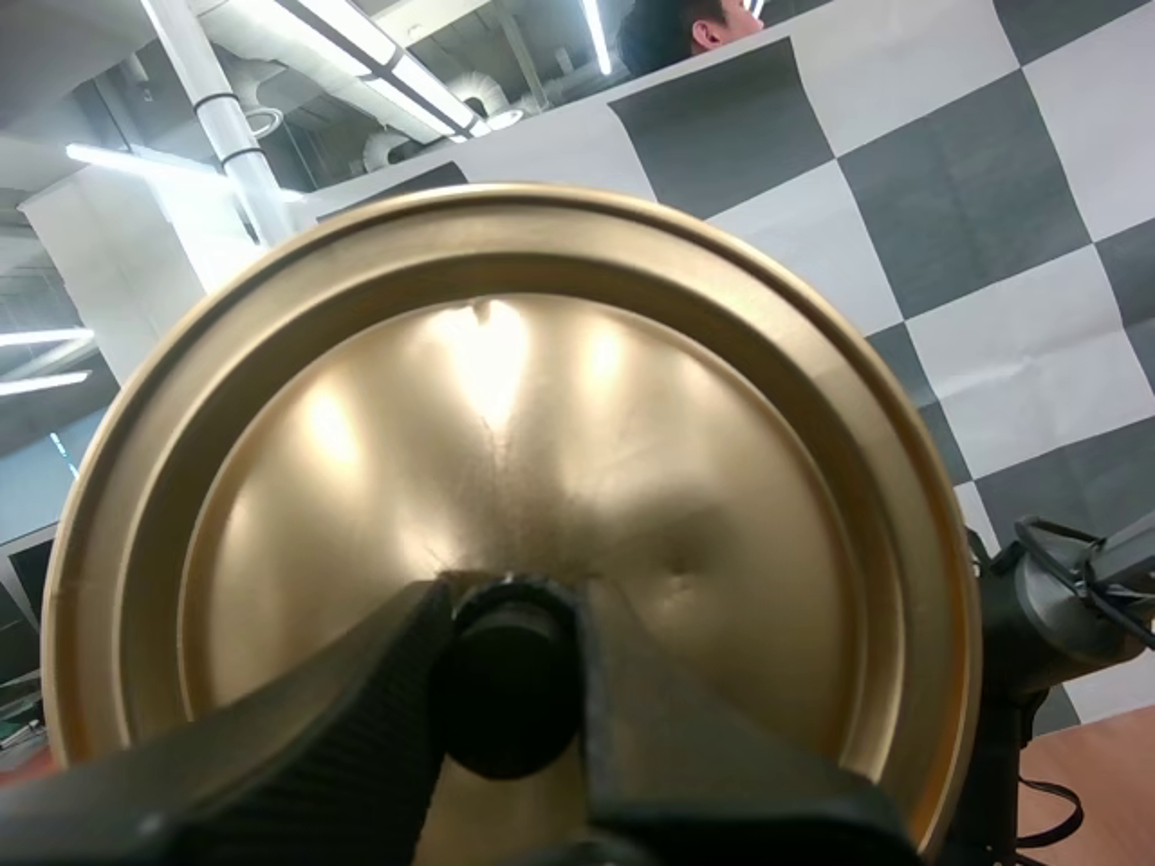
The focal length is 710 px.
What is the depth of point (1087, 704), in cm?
61.4
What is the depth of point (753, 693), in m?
0.143
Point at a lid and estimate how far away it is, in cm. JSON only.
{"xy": [560, 383], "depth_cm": 14.9}
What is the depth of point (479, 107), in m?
4.482
